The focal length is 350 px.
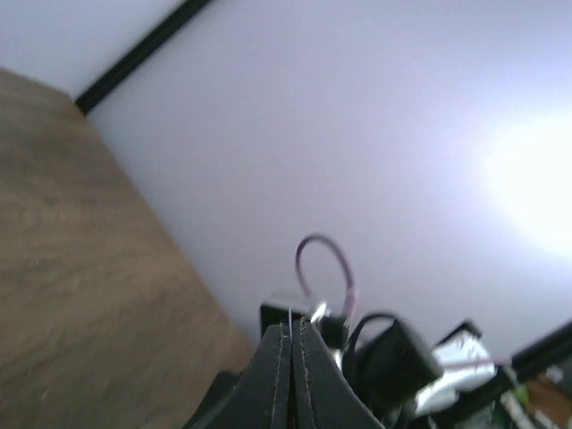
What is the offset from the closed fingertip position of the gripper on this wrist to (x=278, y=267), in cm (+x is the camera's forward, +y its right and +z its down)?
(67.1, -2.5, 7.4)

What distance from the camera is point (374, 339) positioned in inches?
12.21

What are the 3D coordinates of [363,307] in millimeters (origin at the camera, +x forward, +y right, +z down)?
(742, 156, 192)

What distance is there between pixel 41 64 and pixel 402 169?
0.74 meters

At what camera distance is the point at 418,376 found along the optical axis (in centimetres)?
27.6

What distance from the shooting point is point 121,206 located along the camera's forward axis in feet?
2.17

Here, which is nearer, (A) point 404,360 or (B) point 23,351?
(A) point 404,360

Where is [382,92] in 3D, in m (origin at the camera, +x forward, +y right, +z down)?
(0.716, 0.192, -0.257)

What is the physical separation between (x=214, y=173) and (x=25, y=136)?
1.127 ft

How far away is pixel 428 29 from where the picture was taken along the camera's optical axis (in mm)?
698

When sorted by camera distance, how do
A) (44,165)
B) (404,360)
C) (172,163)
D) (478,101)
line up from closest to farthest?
(404,360)
(44,165)
(478,101)
(172,163)

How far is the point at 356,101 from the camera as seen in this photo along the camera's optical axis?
2.381 feet

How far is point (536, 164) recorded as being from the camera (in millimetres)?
673

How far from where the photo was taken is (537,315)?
687mm

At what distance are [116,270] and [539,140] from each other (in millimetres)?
795

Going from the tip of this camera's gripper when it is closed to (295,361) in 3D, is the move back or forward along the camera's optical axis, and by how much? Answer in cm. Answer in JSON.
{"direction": "back", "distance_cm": 2.3}

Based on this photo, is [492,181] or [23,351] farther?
[492,181]

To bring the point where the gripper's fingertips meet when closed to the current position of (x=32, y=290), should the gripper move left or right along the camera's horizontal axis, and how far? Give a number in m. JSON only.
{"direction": "left", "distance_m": 0.291}

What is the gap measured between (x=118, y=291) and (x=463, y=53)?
2.489 feet

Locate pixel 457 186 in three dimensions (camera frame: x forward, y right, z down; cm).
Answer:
(69.9, 33.6, -6.3)

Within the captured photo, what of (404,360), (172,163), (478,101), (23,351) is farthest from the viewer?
(172,163)

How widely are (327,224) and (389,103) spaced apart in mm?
280

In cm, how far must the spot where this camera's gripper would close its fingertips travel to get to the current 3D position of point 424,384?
23.2

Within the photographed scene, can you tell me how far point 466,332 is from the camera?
486 mm

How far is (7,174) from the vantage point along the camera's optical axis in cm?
47.0

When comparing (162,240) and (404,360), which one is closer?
(404,360)

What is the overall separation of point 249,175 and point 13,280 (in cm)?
47.2
